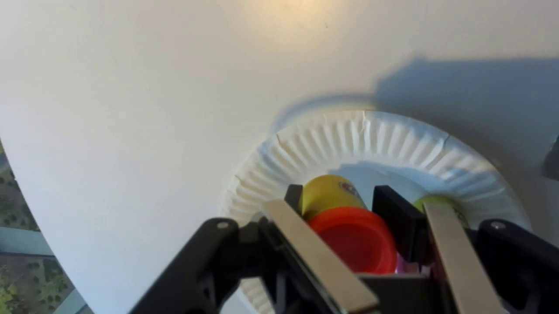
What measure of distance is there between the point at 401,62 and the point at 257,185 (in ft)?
0.430

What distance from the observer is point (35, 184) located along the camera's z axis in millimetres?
328

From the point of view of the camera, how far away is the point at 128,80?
25.5 centimetres

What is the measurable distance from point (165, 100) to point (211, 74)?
0.154 feet

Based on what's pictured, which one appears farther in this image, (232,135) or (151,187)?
(151,187)

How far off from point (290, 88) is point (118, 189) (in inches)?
7.63

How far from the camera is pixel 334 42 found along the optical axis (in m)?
0.205

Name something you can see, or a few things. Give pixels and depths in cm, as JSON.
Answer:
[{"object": "red-lidded yellow tub", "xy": [349, 230], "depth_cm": 13.0}]

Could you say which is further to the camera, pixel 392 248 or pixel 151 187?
pixel 151 187

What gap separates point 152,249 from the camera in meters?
0.318

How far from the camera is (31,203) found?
34.0 centimetres

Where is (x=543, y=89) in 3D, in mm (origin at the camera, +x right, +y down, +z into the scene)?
(151, -40, 185)

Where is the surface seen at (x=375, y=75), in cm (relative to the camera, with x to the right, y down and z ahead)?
(6.1, -5.4, 20.6)

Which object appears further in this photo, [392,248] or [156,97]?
[156,97]

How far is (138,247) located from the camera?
32.2cm

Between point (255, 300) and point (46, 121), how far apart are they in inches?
9.83

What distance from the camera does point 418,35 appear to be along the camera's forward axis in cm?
19.2

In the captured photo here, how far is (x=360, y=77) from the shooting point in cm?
20.9
